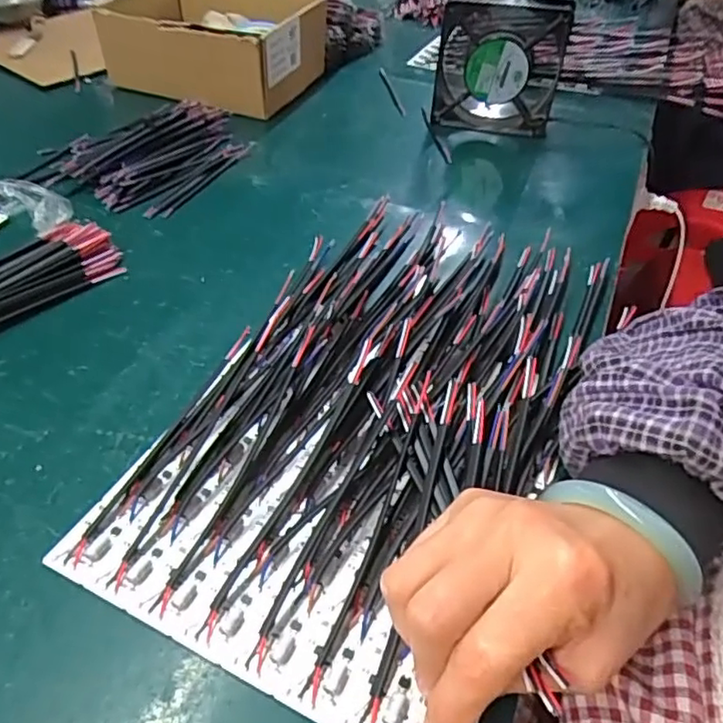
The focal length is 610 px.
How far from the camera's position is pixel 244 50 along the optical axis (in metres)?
0.645

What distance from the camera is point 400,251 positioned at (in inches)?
18.85

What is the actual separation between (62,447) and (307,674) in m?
0.188

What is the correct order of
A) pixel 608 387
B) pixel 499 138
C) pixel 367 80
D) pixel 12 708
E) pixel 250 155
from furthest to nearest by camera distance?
pixel 367 80
pixel 499 138
pixel 250 155
pixel 608 387
pixel 12 708

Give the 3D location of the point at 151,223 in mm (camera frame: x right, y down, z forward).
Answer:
(-181, -119, 519)

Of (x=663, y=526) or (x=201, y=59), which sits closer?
(x=663, y=526)

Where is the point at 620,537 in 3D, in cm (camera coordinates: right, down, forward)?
(9.8, 6.7, 23.8)

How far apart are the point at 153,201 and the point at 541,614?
1.562 feet

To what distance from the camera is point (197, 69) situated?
0.678 m

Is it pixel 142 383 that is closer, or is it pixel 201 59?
pixel 142 383

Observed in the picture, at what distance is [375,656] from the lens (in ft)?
0.845

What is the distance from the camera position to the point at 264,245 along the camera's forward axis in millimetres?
501

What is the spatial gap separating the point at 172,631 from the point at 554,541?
164 mm

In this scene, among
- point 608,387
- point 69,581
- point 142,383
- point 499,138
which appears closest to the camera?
point 69,581

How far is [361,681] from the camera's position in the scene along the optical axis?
0.249 m

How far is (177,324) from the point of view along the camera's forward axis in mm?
420

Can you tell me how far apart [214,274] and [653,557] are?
348mm

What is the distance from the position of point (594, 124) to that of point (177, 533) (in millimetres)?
615

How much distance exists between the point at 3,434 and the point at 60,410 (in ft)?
0.108

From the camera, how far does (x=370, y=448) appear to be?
12.82 inches

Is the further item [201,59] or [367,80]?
[367,80]

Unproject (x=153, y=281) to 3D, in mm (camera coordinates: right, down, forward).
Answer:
(-159, -61, 458)

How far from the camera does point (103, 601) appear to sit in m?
0.267
